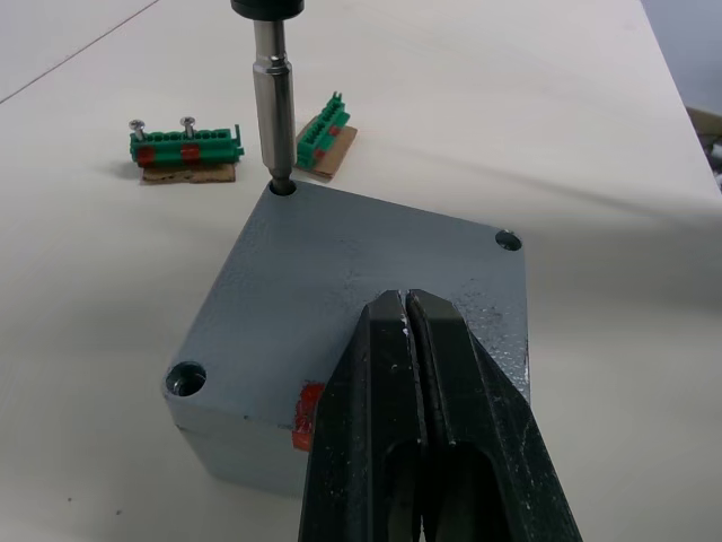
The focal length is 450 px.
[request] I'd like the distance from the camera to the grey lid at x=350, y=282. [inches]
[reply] about 4.2 in
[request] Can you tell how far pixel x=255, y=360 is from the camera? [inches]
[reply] about 3.6 in
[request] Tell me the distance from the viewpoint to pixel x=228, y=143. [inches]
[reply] about 7.6 in
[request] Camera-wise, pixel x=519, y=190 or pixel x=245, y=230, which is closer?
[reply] pixel x=245, y=230
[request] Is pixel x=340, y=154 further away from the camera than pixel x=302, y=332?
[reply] yep
